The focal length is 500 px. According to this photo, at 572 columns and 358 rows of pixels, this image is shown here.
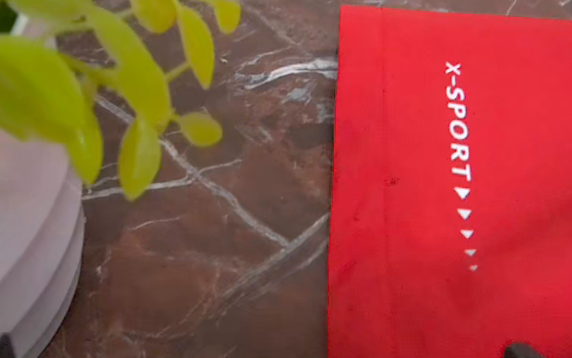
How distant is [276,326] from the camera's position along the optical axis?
19.1cm

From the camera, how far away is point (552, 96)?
235mm

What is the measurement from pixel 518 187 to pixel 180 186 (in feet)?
0.465

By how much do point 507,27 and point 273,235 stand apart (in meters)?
0.155

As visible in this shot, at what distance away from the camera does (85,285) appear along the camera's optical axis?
0.195 m

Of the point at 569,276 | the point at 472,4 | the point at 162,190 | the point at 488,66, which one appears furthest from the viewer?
the point at 472,4

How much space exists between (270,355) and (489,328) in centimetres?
7.6

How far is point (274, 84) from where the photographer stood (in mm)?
257

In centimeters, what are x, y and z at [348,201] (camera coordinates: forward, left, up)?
(21.2, -2.5, -0.7)

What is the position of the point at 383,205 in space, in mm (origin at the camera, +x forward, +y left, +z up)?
(211, -39, -9)

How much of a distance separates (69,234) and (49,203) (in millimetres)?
26

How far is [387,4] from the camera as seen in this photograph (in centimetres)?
29.4

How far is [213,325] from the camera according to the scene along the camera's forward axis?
190mm

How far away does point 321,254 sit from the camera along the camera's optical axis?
20.7 cm

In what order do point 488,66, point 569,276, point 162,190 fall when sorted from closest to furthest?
point 569,276 < point 162,190 < point 488,66

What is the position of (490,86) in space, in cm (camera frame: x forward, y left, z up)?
(23.8, -9.6, 4.2)

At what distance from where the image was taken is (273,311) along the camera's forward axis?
19.4cm

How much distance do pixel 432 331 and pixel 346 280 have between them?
0.107ft

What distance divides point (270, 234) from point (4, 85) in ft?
0.475

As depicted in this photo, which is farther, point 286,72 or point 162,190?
point 286,72

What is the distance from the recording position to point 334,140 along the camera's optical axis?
0.738 ft

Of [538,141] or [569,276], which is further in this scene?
[538,141]
